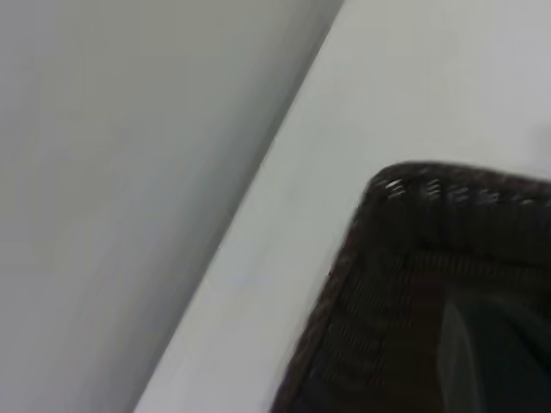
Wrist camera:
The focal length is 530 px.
The range from the camera to the black basket located at (414, 284) is 49.5 centimetres.
The range from the camera to pixel (157, 151) is 56.2 centimetres.
The range from the camera to pixel (334, 181) is 60.9 centimetres.
The range from the camera to pixel (257, 27) is 65.9 centimetres.
The range from the camera to pixel (250, 99) is 68.2 centimetres.
